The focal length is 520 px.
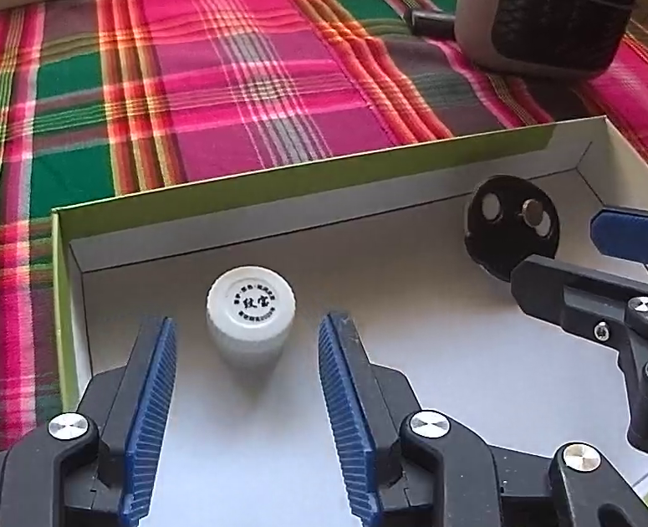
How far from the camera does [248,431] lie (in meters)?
0.15

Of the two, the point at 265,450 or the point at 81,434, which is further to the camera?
the point at 265,450

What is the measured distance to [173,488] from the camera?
0.14 metres

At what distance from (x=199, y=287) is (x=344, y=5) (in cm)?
22.9

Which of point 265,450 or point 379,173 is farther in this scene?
point 379,173

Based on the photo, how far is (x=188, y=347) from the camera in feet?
0.53

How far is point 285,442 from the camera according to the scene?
149 mm

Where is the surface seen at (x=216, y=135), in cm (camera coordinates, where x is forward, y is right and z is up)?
(21.8, -4.7, 5.6)

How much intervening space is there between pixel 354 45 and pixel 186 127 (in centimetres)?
11.6

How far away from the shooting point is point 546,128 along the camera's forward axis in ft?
0.66

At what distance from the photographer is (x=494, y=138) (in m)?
0.19

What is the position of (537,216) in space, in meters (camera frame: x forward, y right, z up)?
(0.190, 0.084, 0.016)

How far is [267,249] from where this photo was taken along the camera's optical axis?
0.609ft

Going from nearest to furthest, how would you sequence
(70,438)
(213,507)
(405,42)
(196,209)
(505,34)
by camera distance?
1. (70,438)
2. (213,507)
3. (196,209)
4. (505,34)
5. (405,42)

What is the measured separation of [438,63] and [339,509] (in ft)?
0.79

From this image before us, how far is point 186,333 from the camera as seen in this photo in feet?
0.54

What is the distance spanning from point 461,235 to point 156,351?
5.45 inches

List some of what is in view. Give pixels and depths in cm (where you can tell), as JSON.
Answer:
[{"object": "white box", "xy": [420, 203], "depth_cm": 20.6}, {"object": "green-edged box", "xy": [69, 295]}, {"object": "white bottle", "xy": [250, 318], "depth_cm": 15.1}]
